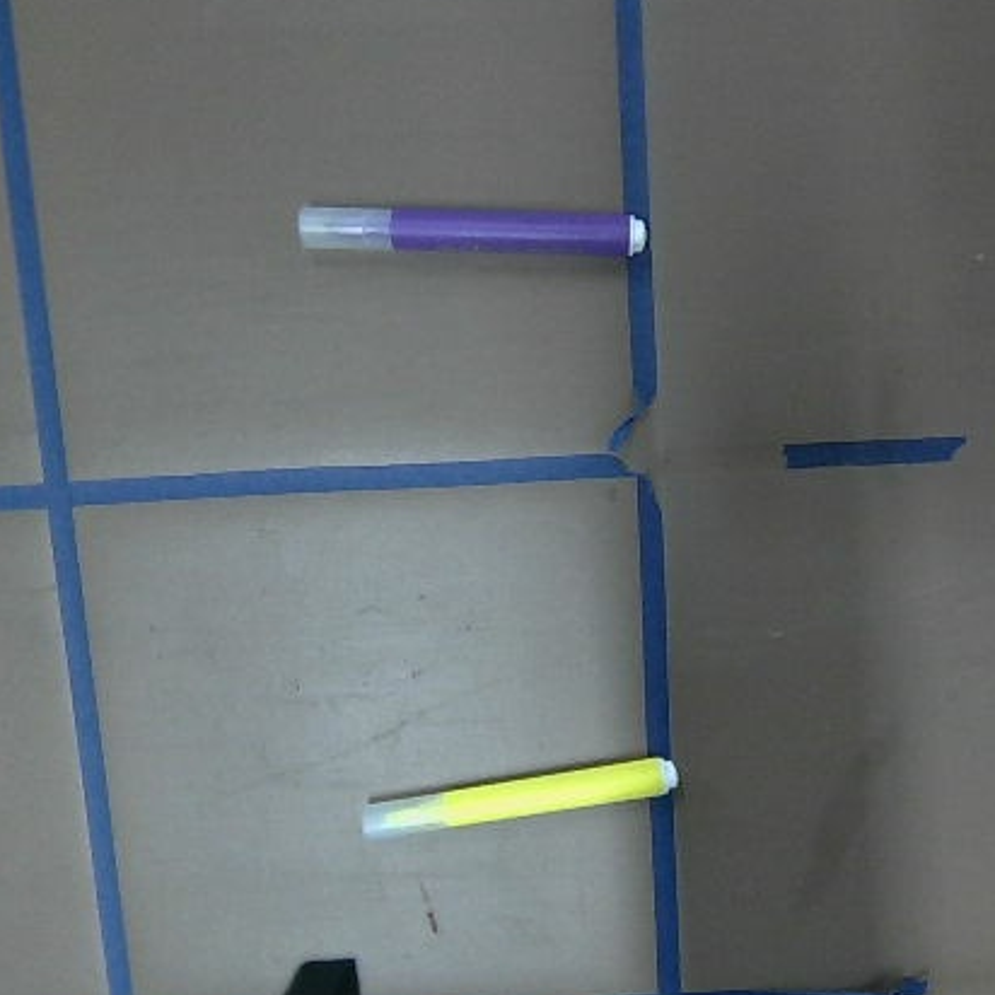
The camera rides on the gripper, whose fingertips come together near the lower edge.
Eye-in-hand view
wrist-cam end effector alignment to the purple pen (cm) ... 9.3 to the left, 15.8 up
fingertip plane to the purple pen (cm) ... 28.7
